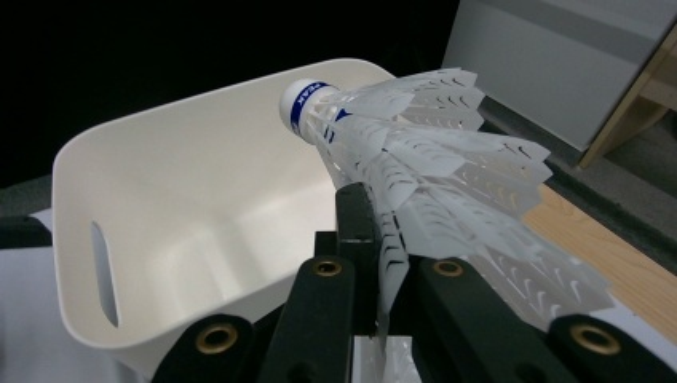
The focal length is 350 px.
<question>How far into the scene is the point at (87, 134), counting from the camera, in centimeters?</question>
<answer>Approx. 24.3 cm</answer>
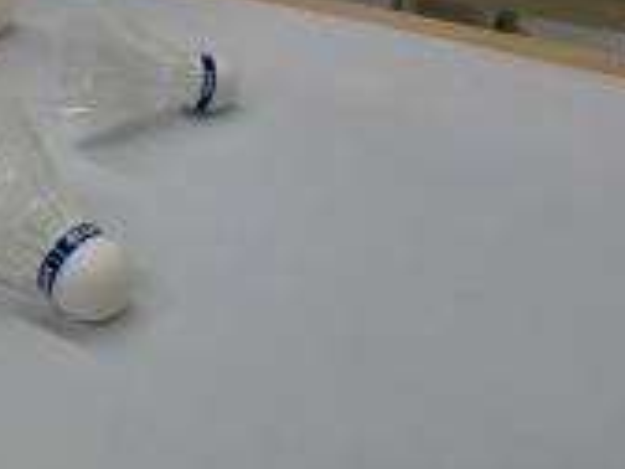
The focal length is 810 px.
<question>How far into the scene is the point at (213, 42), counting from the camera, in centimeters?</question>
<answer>Approx. 45.4 cm</answer>
